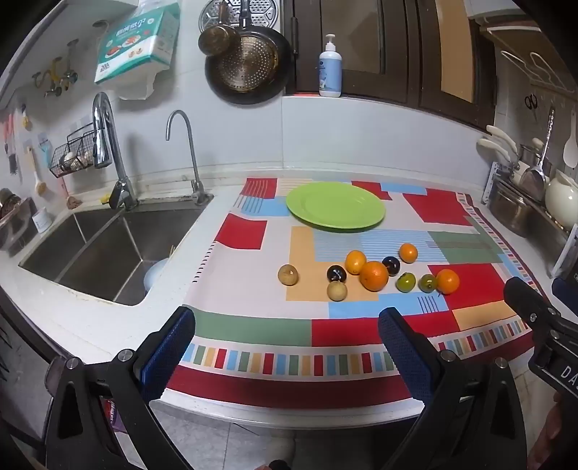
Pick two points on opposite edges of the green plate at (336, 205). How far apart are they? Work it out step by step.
Real span ≈ 21.8 cm
Opposite edges: (286, 202), (385, 208)
Apparent span = √((385 − 286)² + (208 − 202)²) = 99 px
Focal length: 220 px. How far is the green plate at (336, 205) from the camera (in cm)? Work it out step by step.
Depth = focal length × real span / apparent span = 220 × 21.8 / 99 = 48.4 cm
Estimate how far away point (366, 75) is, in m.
0.46
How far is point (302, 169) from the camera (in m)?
0.58
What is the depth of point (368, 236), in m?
0.40
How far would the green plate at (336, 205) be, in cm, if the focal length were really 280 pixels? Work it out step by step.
Depth = focal length × real span / apparent span = 280 × 21.8 / 99 = 61.7 cm
